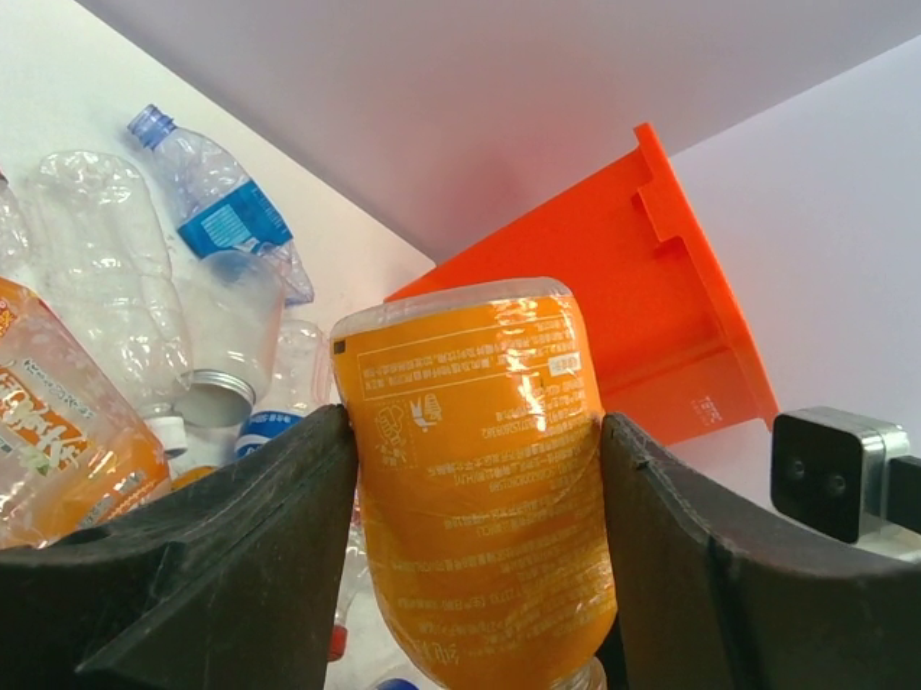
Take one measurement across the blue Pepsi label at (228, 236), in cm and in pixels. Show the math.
Actual span ≈ 8.3 cm
Edges: (198, 256), (273, 207)
Span in the image = √((273 - 198)² + (256 - 207)²) = 90 px
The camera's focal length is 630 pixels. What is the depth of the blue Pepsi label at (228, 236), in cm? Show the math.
Depth = focal length · actual span / span in the image = 630 · 8.3 / 90 = 58.1 cm
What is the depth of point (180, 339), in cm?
40.4
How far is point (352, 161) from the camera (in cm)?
77.8
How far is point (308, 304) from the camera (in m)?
0.648
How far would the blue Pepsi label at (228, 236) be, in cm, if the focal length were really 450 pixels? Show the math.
Depth = focal length · actual span / span in the image = 450 · 8.3 / 90 = 41.5 cm
